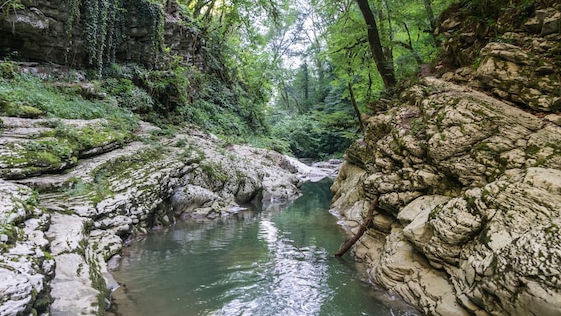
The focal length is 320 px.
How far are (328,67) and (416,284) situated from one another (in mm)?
36676

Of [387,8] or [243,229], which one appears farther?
[387,8]

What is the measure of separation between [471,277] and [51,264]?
543 cm

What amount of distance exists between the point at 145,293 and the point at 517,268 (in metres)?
5.19

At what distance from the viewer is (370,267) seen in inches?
272

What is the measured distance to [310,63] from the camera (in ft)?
151

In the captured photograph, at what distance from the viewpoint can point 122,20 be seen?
16.9 m

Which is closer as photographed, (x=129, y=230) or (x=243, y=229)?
(x=129, y=230)

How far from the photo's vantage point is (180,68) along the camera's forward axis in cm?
1750

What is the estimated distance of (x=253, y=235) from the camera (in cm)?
926

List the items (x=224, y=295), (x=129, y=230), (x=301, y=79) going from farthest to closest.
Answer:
(x=301, y=79) → (x=129, y=230) → (x=224, y=295)

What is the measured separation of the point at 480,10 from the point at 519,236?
21.8 feet

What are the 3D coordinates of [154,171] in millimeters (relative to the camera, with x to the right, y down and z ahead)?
(-3971, 422, 9951)

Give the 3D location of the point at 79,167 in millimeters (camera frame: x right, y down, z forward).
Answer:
(-5301, 248, 8287)

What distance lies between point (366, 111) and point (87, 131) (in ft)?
39.2

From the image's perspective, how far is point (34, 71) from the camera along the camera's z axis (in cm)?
1231

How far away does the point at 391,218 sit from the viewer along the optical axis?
24.9 ft

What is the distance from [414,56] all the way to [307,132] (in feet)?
83.5

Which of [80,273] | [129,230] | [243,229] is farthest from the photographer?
[243,229]

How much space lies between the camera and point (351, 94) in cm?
1687

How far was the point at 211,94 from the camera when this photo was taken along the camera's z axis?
25204mm

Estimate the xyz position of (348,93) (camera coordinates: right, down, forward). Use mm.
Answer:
(3666, -3489, 17213)

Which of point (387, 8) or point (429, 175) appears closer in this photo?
point (429, 175)
